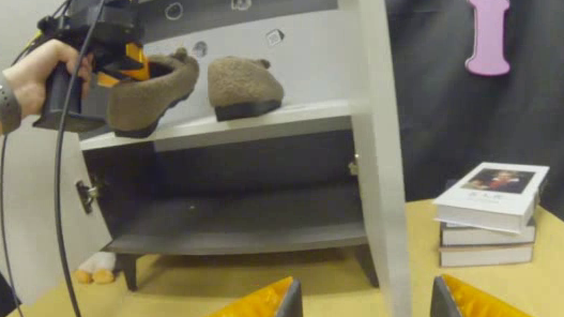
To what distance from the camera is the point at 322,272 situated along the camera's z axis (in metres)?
0.592

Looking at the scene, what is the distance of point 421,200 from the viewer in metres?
0.954

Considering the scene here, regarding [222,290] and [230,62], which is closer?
[230,62]

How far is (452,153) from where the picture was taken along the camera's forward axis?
0.902m

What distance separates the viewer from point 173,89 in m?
0.457

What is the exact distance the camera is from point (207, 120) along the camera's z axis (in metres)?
0.492

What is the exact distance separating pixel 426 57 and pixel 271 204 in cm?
62.0

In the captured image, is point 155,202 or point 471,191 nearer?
point 471,191

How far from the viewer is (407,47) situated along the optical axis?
85.6cm

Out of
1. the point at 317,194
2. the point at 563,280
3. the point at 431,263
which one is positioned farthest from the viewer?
the point at 317,194

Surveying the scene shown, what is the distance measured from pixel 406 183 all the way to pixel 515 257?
49.6cm

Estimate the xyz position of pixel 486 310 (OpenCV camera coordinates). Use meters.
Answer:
(0.068, 0.063, 0.095)

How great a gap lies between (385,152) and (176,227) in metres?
0.503

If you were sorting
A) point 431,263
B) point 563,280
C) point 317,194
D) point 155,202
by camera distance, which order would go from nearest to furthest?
point 563,280, point 431,263, point 317,194, point 155,202

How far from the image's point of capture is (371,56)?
7.13 inches

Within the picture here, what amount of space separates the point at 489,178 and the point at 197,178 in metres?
0.671

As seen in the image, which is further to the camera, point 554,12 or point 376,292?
point 554,12

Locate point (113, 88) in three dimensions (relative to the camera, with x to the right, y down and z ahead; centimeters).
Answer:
(-23.4, -10.2, 41.9)

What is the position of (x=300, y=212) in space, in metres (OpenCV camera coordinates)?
(0.029, 0.106, 0.590)

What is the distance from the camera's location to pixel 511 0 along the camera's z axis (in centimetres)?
74.1

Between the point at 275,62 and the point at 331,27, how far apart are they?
0.146m

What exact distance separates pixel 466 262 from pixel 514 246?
94mm

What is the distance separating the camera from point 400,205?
20.6 cm
